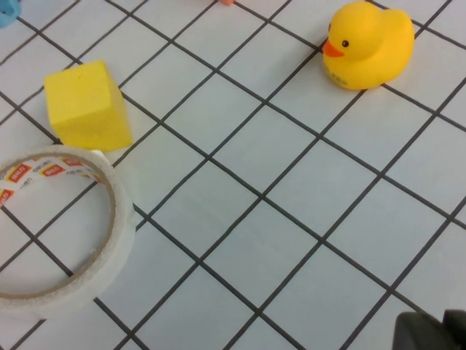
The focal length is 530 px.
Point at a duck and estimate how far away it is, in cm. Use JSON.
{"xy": [369, 43], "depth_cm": 26.9}
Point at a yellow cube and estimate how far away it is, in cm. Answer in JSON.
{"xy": [86, 105], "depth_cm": 27.3}
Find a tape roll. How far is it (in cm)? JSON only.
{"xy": [38, 235], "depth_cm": 28.1}
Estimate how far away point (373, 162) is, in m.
0.274
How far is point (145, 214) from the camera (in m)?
0.279
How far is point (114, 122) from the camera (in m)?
0.281
